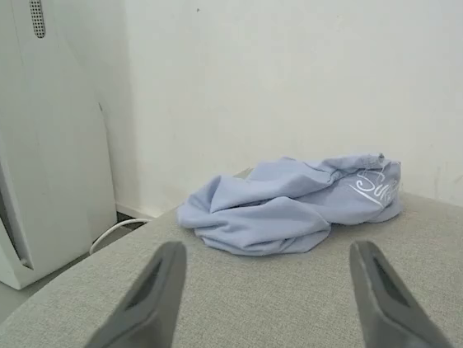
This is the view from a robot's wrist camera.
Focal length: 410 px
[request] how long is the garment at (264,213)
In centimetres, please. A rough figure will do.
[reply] Roughly 24 cm.
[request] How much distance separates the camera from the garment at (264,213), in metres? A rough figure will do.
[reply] Roughly 0.39 m.
